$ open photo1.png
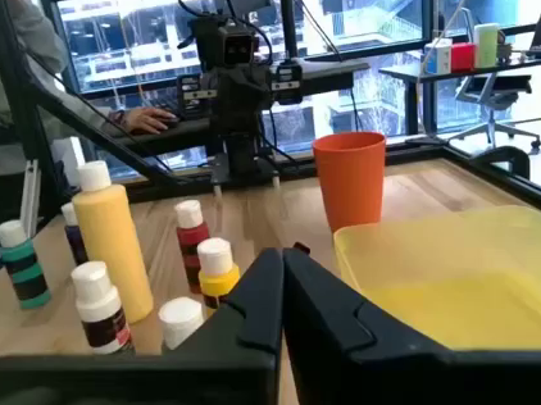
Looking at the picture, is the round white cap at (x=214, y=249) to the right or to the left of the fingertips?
Left
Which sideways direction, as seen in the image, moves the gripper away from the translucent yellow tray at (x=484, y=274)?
Left
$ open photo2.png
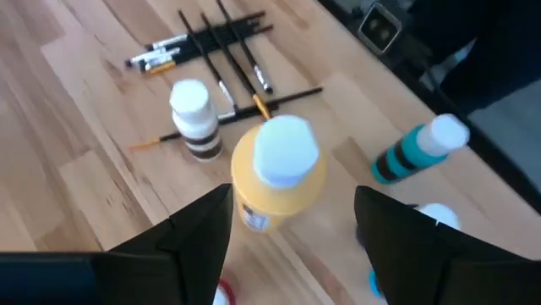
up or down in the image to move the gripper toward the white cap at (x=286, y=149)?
Up
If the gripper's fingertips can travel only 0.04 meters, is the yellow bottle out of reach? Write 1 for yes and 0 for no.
0
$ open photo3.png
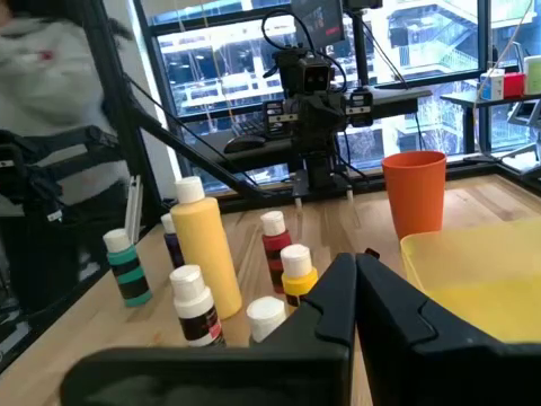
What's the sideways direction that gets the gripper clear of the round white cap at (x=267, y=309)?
Right
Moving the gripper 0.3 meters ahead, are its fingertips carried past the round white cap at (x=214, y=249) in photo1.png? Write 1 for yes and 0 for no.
1
